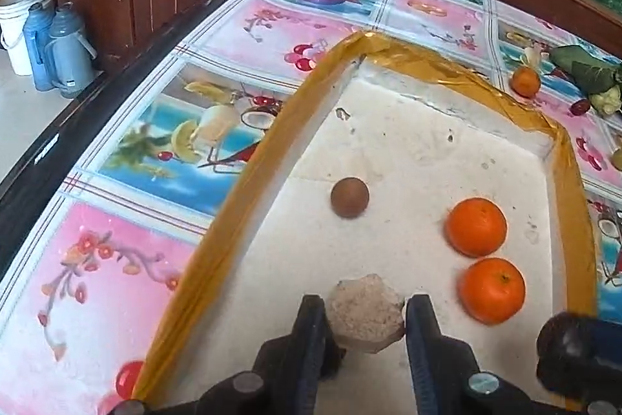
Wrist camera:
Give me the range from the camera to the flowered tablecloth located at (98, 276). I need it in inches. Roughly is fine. Around 7 inches.
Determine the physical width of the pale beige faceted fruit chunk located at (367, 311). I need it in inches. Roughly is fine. I'd put it at 1 inch.
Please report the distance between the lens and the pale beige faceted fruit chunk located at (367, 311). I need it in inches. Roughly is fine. That's 4 inches.
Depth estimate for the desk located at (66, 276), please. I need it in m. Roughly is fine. It's 0.16 meters away.
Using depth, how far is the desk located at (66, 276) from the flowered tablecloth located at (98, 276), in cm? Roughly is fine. The distance is about 2 centimeters.
